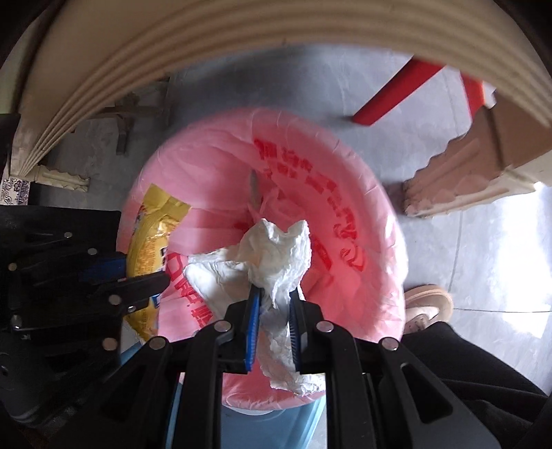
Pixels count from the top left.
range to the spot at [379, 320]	114 millimetres
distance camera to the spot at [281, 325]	107 millimetres
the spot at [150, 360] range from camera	54 millimetres
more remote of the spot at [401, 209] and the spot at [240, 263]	the spot at [401, 209]
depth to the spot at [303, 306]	94 millimetres
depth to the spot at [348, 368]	54 millimetres
